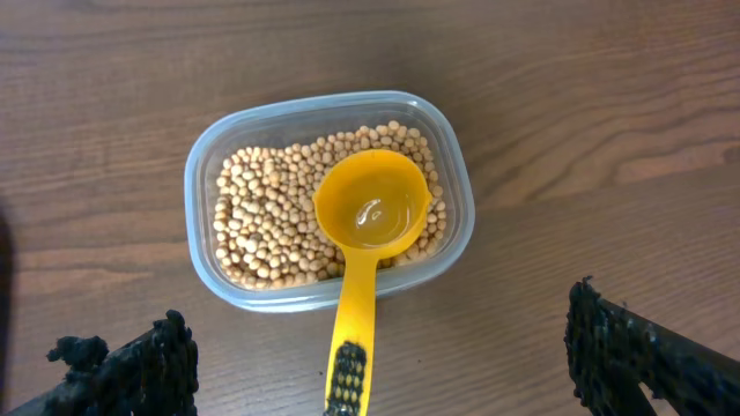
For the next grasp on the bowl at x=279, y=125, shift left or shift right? From what I can see, left.
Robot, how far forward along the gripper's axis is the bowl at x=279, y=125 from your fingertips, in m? Close to 0.16 meters.
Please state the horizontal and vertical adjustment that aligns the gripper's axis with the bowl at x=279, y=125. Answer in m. The gripper should go 0.05 meters left and 0.02 meters up.
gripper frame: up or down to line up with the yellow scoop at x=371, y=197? It's down.
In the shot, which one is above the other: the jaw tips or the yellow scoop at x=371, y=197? In the shot, the yellow scoop at x=371, y=197 is above the jaw tips.
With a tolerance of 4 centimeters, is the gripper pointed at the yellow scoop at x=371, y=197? Yes
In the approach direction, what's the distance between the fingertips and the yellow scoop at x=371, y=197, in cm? Around 15 centimeters forward.
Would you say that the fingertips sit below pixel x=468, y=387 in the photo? No.
